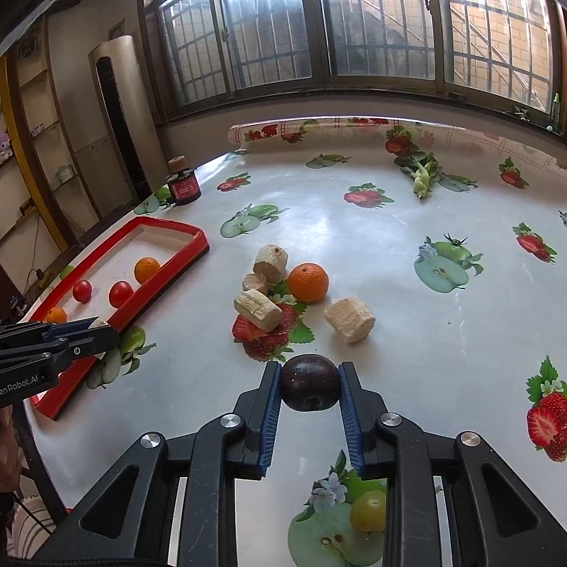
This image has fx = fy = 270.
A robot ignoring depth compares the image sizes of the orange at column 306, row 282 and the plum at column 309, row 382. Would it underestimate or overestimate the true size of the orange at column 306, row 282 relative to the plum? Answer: underestimate
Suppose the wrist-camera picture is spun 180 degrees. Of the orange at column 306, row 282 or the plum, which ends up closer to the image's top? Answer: the plum
